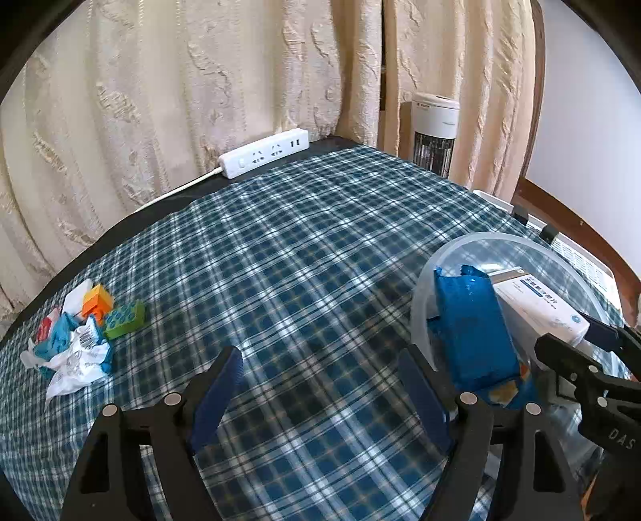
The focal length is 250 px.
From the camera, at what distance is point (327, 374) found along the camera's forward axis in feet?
0.536

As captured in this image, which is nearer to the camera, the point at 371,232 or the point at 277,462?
the point at 277,462

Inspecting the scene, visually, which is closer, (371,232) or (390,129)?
(371,232)

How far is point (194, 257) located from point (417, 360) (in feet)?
0.853

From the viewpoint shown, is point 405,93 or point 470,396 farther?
point 405,93

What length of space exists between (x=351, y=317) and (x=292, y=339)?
4.9 centimetres

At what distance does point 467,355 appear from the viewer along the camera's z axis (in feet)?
0.391

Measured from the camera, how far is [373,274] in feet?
0.717

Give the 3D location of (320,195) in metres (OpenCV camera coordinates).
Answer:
(-0.002, -0.117, 0.321)

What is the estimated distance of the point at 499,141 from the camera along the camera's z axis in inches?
26.41

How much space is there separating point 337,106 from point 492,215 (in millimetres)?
387

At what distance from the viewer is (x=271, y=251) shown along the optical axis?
25.4 cm

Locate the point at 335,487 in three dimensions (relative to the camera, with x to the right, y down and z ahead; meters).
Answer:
(0.008, 0.125, 0.112)

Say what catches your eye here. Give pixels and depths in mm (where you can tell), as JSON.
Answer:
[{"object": "blue snack packet", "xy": [473, 329], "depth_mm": 128}, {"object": "green block", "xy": [125, 320], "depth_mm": 190}, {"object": "clear plastic bowl", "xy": [517, 241]}, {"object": "white medicine box", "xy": [541, 305]}, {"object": "orange block", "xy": [97, 303]}]

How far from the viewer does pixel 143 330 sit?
0.198m

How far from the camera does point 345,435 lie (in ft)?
0.441

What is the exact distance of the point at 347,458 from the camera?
0.124 metres

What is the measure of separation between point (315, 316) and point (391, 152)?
0.514 m
